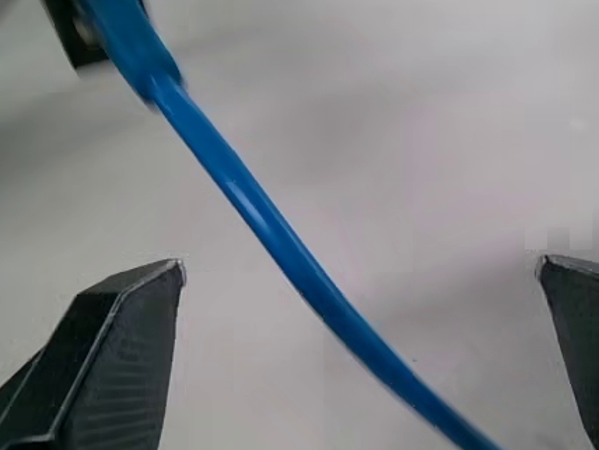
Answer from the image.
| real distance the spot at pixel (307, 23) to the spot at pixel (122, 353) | 27.4 cm |
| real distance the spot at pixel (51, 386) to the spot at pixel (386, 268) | 14.4 cm |
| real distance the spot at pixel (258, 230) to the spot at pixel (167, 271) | 2.5 cm |
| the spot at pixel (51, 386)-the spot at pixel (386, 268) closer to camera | The spot at pixel (51, 386) |
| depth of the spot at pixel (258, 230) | 7.7 cm |
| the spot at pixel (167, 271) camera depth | 9.4 cm |
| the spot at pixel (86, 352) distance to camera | 6.6 cm |
